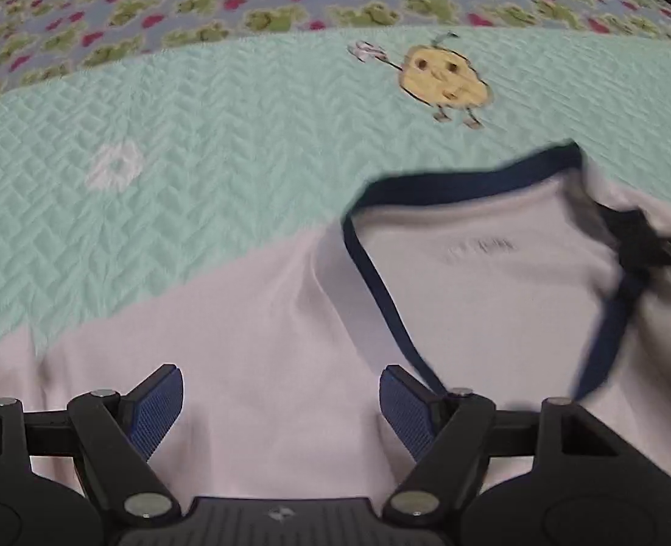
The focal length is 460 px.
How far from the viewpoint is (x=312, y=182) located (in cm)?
27.7

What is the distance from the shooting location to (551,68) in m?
0.364

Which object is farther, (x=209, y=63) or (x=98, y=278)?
(x=209, y=63)

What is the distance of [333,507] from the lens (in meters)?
0.063

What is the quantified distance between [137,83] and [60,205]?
14.9 cm

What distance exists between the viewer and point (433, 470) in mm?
72

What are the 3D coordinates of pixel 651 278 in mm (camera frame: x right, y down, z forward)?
(181, 4, 214)

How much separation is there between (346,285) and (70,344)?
0.480 ft

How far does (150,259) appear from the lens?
0.244 metres

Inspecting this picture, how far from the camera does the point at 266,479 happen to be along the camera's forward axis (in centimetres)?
16.4

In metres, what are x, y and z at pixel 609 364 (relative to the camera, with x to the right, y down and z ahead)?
(0.137, 0.045, 0.193)

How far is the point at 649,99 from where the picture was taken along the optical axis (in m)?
0.344

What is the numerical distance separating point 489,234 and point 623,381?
11.0 cm

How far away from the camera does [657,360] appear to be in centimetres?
18.8

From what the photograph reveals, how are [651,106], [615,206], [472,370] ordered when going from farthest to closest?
1. [651,106]
2. [615,206]
3. [472,370]

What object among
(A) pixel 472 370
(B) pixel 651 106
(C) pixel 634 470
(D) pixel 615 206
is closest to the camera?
(C) pixel 634 470

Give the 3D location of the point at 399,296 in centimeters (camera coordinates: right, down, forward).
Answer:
(3.2, 1.1, 22.3)

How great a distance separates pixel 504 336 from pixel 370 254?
82 mm

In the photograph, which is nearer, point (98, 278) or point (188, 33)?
point (98, 278)

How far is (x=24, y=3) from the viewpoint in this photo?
58.4 centimetres

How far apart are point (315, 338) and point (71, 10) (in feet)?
2.079

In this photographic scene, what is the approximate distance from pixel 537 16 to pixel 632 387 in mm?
448
